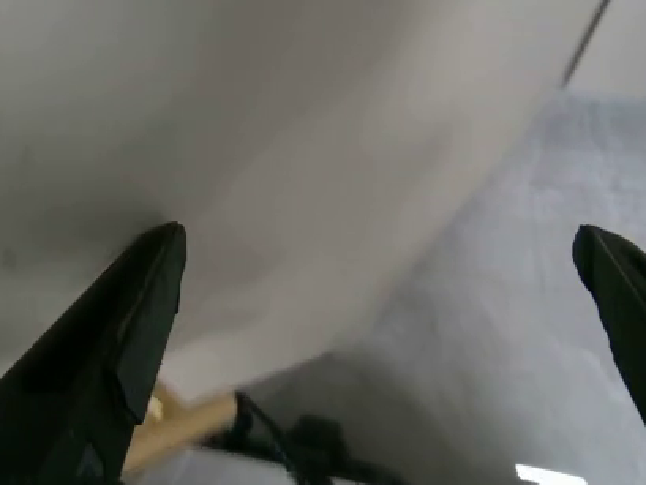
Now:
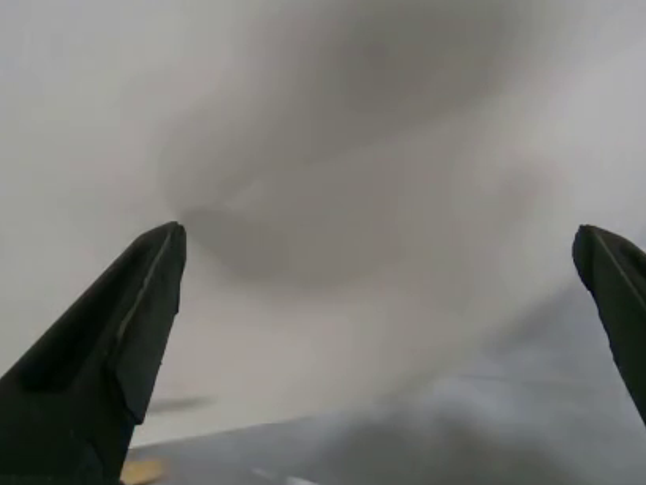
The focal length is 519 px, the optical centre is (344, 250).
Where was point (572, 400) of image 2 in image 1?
[420, 274]
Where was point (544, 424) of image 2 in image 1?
[393, 294]
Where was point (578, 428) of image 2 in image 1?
[421, 298]
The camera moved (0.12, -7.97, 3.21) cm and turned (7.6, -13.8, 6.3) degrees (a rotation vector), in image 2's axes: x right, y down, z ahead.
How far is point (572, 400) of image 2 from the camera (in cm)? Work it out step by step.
In image 1: (420, 274)
Lens distortion: small
Without the rotation = (420, 274) rotated by (-7.6, 13.8, -6.3) degrees = (564, 332)
Shift in y = 332 - 400 = -68 px
Pixels from centre = 332 - 250 = 82 px
Depth = (focal length * move down - pixels from centre * move ahead) / shift = (519 * (-7.97) - 82 * 3.21) / (-68) = (-4136.43 - 263.22) / (-68) = -4399.65 / (-68) = 64.7 cm
